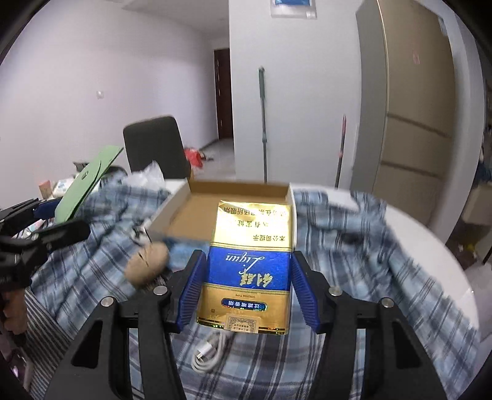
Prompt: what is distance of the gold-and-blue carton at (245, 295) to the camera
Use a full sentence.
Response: Relative to the camera, the gold-and-blue carton at (245, 295) sits at a depth of 10.2 centimetres.

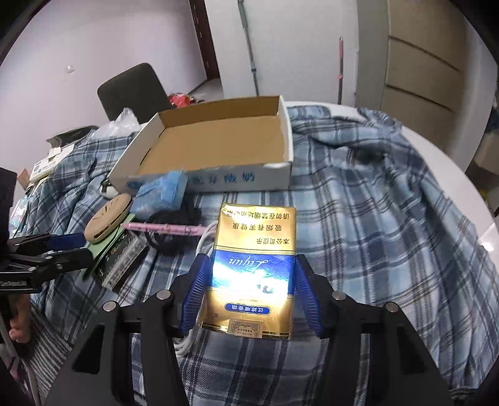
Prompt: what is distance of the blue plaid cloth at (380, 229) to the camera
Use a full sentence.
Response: Relative to the camera, the blue plaid cloth at (380, 229) sits at a depth of 15.2 centimetres.

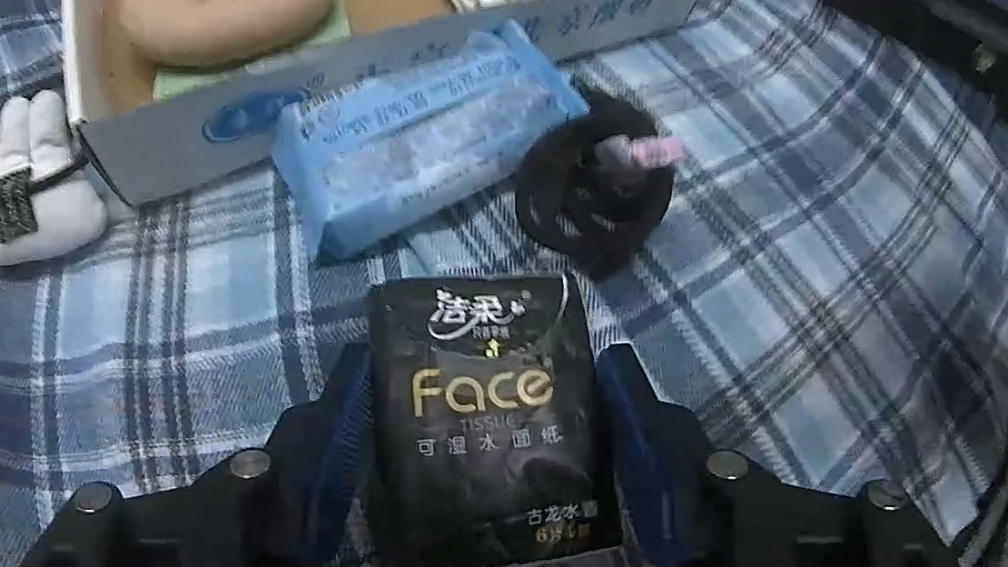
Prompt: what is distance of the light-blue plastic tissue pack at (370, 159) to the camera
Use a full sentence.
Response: Relative to the camera, the light-blue plastic tissue pack at (370, 159) sits at a depth of 13.2 centimetres.

